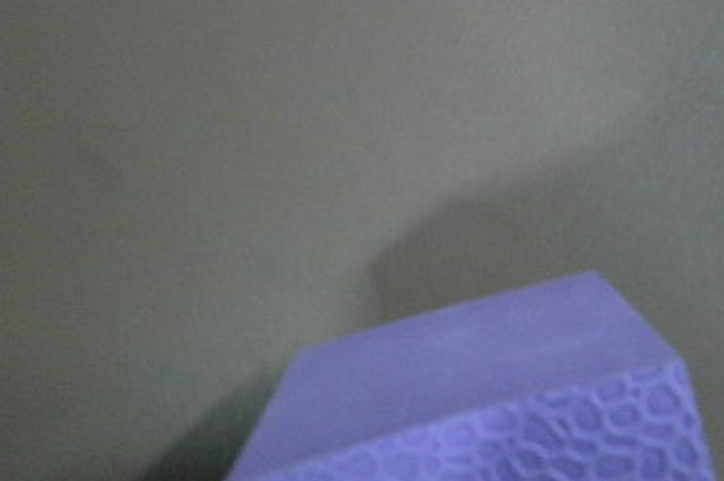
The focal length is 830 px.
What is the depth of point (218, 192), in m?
0.198
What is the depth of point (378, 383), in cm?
13.1
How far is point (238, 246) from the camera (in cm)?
19.7
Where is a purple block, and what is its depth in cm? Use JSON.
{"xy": [509, 435], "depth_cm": 10.7}
